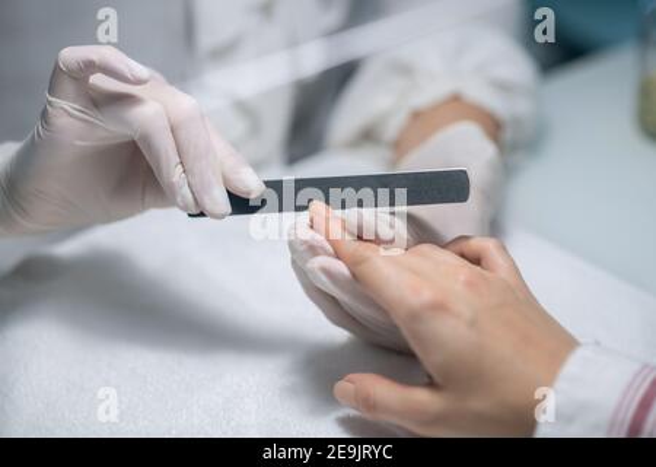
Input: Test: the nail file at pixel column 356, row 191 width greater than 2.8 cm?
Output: nope
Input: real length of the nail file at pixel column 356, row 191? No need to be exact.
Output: 16 cm
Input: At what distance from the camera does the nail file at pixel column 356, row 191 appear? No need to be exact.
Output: 69 cm
